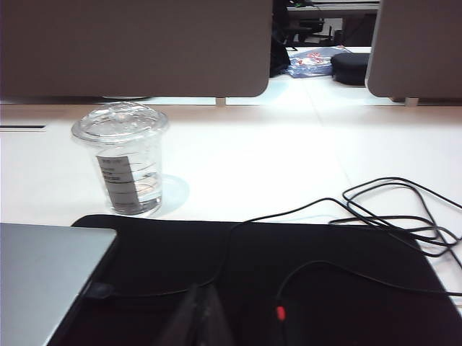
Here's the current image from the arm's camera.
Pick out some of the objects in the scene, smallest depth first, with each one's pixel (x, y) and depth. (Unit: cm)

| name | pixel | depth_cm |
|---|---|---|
| black desk mat | [325, 305] | 25.8 |
| black cable | [280, 290] | 27.0 |
| silver laptop | [45, 269] | 27.4 |
| clear plastic cup | [123, 138] | 31.4 |
| black cable | [435, 234] | 34.0 |
| black case | [349, 68] | 83.0 |
| clear plastic bag | [314, 62] | 98.1 |

